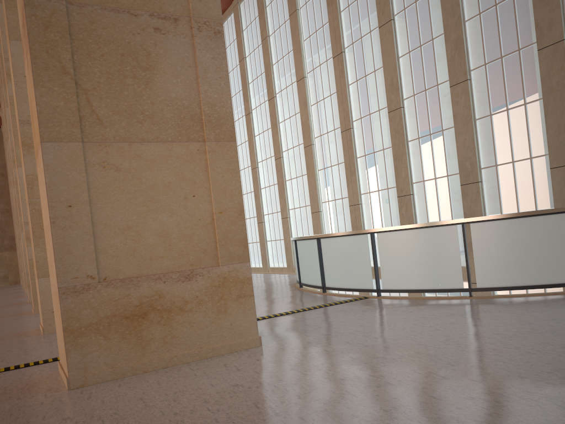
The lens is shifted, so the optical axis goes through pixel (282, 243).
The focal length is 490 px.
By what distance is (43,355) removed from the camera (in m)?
9.74

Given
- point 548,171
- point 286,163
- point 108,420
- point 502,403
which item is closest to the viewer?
point 502,403

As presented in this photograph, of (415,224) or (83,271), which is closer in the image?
(83,271)

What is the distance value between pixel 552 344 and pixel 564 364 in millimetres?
936

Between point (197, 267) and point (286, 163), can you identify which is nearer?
point (197, 267)

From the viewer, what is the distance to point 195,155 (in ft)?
26.3

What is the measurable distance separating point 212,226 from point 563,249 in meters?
7.25

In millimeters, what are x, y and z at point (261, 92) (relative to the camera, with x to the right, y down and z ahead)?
(-1297, -9246, 29806)

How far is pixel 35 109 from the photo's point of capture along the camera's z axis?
7.10m

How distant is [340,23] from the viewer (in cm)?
2234

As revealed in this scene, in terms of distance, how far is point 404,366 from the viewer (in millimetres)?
6214

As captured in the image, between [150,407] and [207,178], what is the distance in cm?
385

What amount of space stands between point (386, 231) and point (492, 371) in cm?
677

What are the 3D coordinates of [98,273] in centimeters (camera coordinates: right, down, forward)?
(-271, 43, 720)

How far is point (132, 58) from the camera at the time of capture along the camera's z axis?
7.58 m

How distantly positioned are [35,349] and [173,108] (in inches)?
252

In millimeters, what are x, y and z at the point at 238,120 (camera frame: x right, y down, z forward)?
(-3003, -8375, 33010)

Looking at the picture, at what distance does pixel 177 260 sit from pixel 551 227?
25.1 feet

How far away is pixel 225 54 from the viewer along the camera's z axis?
831 cm

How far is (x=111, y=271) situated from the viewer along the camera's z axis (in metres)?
7.29

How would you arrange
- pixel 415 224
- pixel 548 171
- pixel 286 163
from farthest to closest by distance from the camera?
pixel 286 163
pixel 548 171
pixel 415 224

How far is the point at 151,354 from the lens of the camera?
749 centimetres

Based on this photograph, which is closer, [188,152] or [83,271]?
[83,271]
